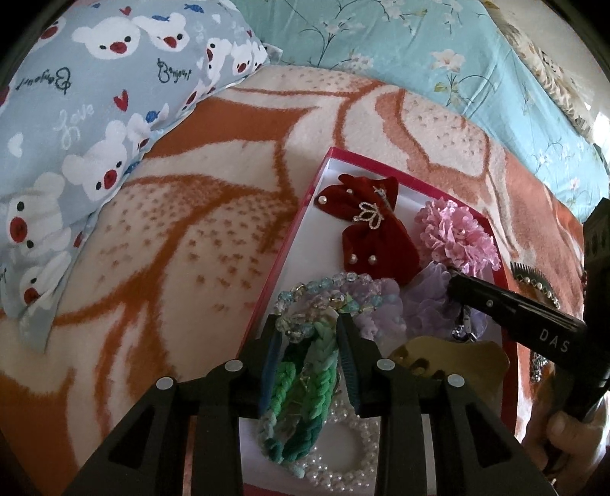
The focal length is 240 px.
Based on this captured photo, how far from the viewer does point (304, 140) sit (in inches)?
10.30

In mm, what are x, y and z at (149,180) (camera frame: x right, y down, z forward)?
(-160, -82, 188)

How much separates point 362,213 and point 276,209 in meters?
0.074

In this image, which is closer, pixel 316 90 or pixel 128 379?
pixel 128 379

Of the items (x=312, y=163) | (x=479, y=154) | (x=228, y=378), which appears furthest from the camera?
(x=479, y=154)

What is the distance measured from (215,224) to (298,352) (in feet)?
0.386

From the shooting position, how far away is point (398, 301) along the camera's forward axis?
0.145 metres

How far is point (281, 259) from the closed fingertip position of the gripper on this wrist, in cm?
4.4

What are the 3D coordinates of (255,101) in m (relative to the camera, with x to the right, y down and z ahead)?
(-0.080, -0.238, 0.285)

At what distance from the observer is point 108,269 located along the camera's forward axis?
0.440 ft

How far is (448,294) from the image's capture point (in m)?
0.154

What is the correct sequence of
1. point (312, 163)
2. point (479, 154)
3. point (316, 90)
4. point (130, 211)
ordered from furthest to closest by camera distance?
point (479, 154) → point (316, 90) → point (312, 163) → point (130, 211)

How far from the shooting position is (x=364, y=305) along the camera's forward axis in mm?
138

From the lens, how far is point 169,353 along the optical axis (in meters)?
0.119

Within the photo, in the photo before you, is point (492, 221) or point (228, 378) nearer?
point (228, 378)

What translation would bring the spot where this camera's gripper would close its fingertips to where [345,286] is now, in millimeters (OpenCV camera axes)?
(23, -20, 15)

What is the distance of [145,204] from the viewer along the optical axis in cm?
17.2

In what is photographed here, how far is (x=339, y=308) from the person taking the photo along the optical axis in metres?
0.131

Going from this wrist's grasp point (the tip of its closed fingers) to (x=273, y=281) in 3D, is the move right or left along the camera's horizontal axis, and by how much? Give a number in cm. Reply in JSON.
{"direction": "left", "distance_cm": 2.0}

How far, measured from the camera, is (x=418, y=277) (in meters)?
0.160

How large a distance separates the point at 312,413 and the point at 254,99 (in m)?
0.380

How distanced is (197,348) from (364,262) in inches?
5.08

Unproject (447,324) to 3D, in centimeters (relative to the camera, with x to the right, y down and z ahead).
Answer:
(9.8, 4.4, 14.2)

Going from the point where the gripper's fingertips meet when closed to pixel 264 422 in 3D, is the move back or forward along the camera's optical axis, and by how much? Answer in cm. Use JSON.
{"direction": "back", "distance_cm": 3.5}

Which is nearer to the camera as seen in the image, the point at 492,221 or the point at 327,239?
the point at 327,239

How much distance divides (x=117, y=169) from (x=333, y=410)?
0.262 m

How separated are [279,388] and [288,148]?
24.2 centimetres
